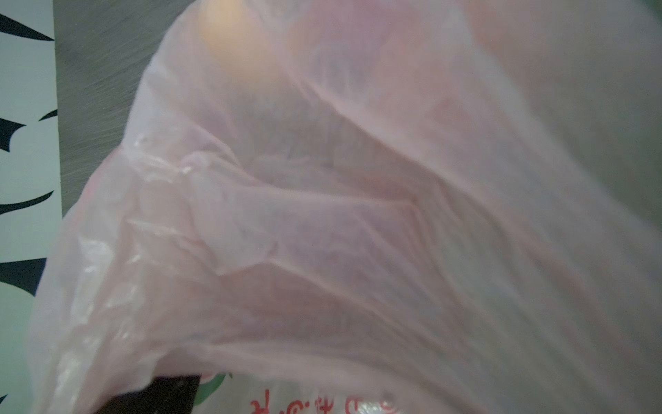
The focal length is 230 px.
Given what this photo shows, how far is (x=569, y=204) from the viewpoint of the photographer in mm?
121

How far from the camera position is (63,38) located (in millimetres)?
335

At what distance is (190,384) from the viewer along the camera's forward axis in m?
0.072

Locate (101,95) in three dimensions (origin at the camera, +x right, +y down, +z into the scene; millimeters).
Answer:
(-278, -135, 296)

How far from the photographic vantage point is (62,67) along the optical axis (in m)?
0.336

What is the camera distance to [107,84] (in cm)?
29.0

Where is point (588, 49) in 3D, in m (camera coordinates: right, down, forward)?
(0.137, -0.075, 0.118)

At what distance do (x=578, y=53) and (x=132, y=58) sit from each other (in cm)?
39.2

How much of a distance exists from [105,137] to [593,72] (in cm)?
44.8

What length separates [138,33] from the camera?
26.5cm

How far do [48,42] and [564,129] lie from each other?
24.66 inches

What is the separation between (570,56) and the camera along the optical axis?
0.393ft

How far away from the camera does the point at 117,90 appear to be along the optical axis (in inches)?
11.10

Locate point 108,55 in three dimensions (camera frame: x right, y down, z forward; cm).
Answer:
(-26.5, -17.9, 29.0)

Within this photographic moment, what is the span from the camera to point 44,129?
36.1 centimetres

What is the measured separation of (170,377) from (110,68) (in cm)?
36.9
